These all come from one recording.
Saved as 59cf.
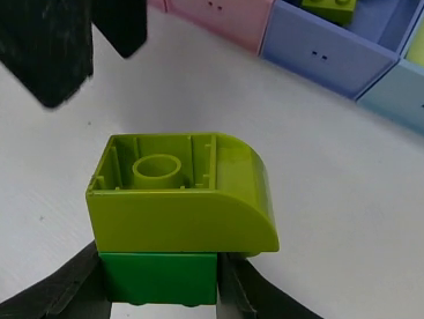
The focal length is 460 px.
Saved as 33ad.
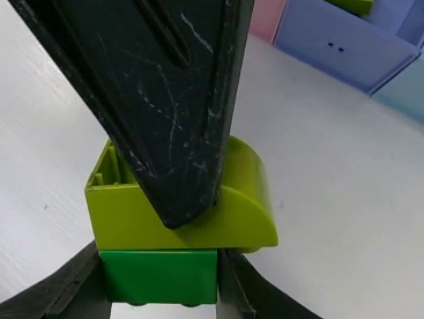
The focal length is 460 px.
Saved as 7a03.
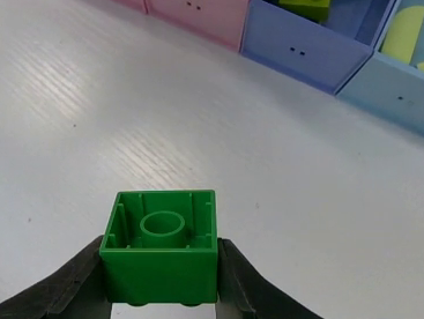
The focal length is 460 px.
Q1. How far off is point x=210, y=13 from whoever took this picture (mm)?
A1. 299

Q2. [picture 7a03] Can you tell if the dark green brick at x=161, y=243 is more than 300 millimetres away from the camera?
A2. Nope

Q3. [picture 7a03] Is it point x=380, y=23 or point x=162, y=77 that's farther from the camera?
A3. point x=162, y=77

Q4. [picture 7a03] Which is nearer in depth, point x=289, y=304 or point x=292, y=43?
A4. point x=289, y=304

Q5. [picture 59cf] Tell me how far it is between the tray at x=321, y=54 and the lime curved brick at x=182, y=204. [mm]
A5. 208

